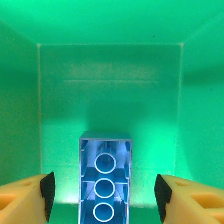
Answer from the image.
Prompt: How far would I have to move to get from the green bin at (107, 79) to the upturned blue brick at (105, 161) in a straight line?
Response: 5.9 centimetres

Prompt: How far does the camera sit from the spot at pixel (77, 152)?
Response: 14.4 centimetres

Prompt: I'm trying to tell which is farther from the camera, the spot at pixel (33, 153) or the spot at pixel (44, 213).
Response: The spot at pixel (33, 153)

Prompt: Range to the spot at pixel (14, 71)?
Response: 11.3 centimetres

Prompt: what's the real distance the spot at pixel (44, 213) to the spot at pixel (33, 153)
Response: 6.2 centimetres

